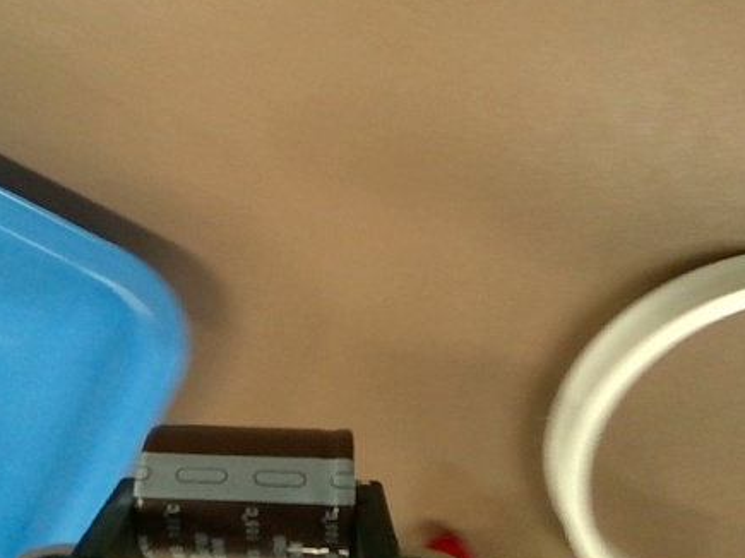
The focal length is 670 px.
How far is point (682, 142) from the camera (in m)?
0.234
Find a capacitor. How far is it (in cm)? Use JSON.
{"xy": [228, 495], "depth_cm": 14.1}
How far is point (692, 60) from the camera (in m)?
0.225
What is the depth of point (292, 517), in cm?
13.9
